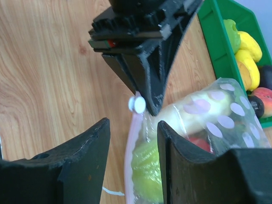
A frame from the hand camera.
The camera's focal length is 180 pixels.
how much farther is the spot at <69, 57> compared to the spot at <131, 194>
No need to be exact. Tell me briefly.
62 millimetres more distance.
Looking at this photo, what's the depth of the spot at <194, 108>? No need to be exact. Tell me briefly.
It's roughly 276 millimetres from the lens.
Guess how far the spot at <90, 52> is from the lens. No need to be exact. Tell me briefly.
Roughly 286 millimetres from the viewpoint.
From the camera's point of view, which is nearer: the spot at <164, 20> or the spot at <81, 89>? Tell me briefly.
The spot at <164, 20> is in front.
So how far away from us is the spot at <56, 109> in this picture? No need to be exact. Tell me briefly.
Somewhere near 234 millimetres.
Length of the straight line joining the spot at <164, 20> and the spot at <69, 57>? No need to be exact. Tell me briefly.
roughly 191 millimetres
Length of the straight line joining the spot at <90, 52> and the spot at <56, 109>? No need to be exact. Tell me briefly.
~106 millimetres
